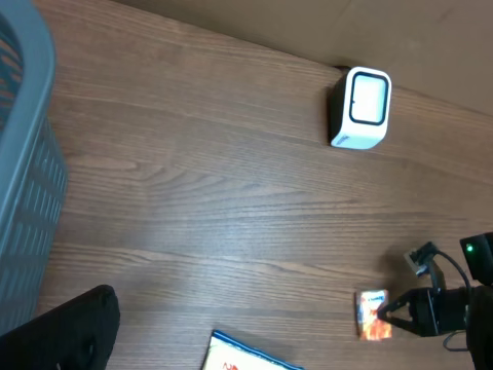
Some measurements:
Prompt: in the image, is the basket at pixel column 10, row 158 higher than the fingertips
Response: yes

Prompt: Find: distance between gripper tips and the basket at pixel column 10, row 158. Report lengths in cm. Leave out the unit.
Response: 20.5

